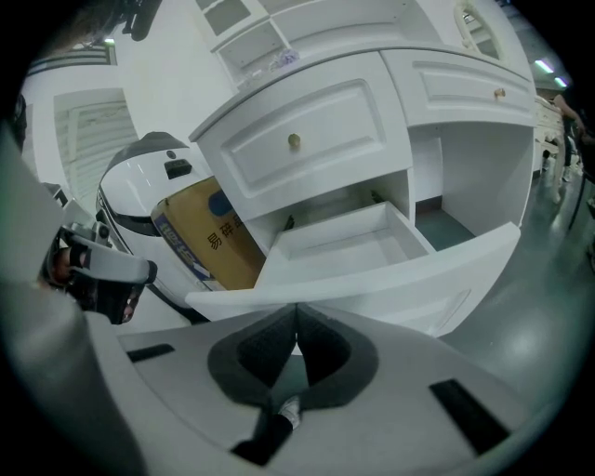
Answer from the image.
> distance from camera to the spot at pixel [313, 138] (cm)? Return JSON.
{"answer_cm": 20.6}
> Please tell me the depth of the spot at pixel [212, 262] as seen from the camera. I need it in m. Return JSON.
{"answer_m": 0.351}
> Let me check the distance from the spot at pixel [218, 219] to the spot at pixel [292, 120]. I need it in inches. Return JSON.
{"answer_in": 12.6}
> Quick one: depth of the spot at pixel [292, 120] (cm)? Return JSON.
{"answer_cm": 19.3}
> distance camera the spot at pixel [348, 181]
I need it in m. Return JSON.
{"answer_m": 0.236}
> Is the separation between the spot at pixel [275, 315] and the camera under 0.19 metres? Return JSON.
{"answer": true}
